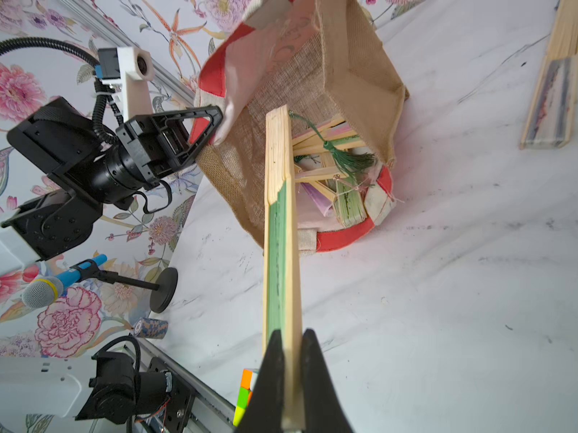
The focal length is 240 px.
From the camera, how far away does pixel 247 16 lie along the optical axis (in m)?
0.21

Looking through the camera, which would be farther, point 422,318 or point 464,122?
point 464,122

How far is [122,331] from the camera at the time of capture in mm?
729

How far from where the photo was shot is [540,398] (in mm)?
192

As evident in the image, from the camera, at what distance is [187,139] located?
0.30 m

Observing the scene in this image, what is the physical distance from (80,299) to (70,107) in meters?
0.59

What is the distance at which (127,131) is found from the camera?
0.26 m

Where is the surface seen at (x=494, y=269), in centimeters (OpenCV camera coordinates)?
(20.3, 4.8, 23.8)

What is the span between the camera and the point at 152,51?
2.497 feet

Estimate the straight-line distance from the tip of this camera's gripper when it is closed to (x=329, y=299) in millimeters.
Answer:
264

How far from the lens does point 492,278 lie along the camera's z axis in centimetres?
23.7

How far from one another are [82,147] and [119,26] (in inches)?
26.68

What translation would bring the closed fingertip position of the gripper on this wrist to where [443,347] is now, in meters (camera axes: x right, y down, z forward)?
(0.152, 0.074, 0.146)

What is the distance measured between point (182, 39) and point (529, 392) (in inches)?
37.48

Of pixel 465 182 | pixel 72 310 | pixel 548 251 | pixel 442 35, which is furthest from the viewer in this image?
pixel 72 310

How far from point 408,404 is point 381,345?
0.05m

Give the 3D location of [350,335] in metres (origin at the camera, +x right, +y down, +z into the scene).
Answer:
(0.078, 0.139, 0.309)

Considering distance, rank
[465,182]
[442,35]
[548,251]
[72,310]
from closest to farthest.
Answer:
[548,251] → [465,182] → [442,35] → [72,310]

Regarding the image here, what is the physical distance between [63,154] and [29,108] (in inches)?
21.66

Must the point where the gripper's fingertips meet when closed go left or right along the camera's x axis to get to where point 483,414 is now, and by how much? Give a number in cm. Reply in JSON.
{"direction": "right", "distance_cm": 16.4}

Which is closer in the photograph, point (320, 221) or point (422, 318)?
point (422, 318)

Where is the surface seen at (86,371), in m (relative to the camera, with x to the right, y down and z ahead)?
(-0.317, 0.227, 0.392)

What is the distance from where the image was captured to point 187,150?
290 mm

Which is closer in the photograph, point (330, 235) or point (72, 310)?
point (330, 235)

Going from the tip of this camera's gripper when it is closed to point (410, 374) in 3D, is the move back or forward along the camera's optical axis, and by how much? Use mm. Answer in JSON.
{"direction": "forward", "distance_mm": 157}

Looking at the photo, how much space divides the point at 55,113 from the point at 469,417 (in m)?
0.49

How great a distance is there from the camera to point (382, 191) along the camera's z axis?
0.866 feet
